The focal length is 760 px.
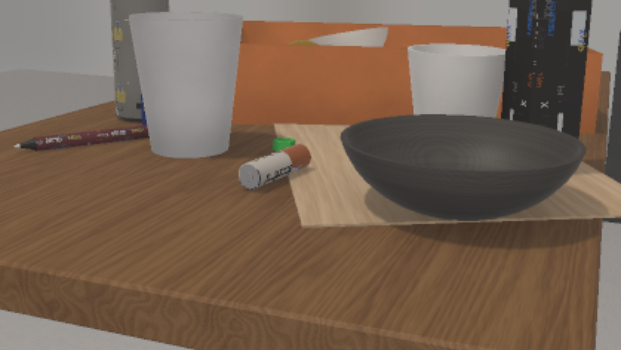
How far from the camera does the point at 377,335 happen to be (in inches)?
12.91

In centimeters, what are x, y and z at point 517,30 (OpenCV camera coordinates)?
(15.0, -10.5, 53.9)

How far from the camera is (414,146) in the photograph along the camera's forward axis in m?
0.540

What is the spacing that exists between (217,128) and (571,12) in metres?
0.279

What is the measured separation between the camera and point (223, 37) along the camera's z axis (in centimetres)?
57.3

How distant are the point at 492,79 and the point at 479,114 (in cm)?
2.8

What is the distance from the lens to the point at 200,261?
1.309ft

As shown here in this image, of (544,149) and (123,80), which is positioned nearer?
(544,149)

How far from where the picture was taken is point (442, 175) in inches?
16.12

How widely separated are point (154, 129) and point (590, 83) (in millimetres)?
391

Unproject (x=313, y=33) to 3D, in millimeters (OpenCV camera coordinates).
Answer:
(4, -176, 936)

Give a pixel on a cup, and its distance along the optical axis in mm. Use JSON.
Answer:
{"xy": [187, 79], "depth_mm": 573}

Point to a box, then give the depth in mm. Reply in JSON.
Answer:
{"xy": [549, 20], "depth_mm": 518}

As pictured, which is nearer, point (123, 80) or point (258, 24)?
point (123, 80)

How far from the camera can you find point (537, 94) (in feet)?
1.745

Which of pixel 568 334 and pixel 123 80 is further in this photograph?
pixel 123 80

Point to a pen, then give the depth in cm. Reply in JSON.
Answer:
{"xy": [85, 138], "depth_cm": 62.7}

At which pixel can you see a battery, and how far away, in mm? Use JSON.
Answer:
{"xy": [274, 166], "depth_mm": 522}

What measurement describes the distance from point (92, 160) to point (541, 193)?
1.110 ft

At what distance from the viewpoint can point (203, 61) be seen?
1.872 feet

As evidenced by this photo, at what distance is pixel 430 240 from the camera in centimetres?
42.9
